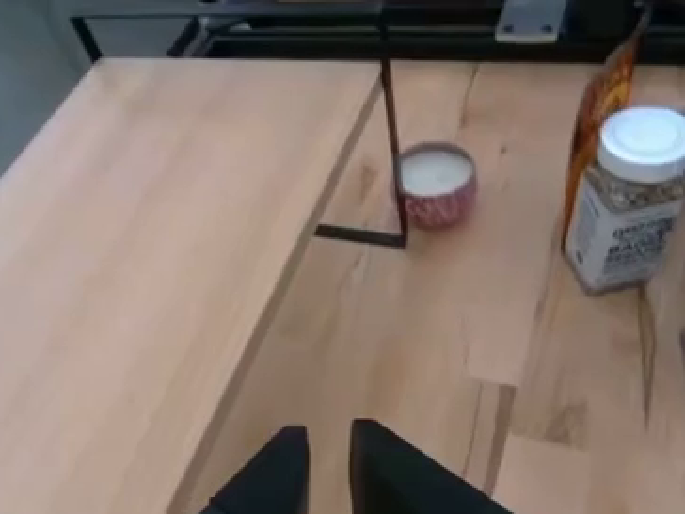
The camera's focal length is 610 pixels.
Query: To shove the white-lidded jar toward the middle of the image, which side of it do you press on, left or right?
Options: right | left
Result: right
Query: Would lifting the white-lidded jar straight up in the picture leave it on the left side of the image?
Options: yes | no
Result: no
